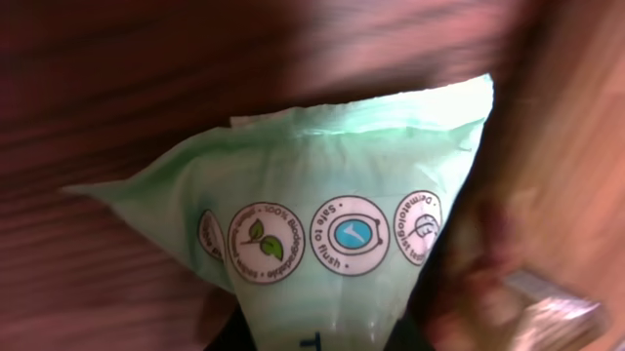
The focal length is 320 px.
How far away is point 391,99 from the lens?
7.8 cm

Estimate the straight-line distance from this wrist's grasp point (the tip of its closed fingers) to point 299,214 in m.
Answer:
0.03

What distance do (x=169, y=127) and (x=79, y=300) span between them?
67mm

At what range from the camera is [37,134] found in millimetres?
75

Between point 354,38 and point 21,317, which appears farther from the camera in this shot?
point 21,317

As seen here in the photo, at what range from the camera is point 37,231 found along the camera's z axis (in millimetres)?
86

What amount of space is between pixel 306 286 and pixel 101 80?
2.59 inches

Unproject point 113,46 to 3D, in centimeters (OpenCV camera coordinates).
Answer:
(-4.4, -2.9, 6.9)

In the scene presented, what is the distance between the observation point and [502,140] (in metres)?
0.09

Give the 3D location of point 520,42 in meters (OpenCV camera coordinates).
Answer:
(0.052, -0.034, 0.079)

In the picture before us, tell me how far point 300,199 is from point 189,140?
1.24 inches

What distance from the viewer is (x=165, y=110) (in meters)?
0.08

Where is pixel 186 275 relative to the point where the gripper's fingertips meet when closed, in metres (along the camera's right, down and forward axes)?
(-0.039, -0.003, 0.004)

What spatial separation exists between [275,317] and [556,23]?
9.6 cm

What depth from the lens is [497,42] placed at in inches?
3.12

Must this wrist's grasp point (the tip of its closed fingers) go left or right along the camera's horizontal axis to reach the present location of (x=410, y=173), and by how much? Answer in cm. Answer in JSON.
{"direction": "right", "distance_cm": 2.5}

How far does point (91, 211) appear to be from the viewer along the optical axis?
85 millimetres

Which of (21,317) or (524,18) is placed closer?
(524,18)

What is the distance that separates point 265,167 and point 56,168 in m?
0.05

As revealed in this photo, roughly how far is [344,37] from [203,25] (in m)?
0.03

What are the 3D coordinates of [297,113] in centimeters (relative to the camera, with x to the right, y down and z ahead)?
(-0.4, -1.6, 8.0)

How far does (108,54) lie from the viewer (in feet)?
0.23

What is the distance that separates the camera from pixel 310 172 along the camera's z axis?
0.08 meters
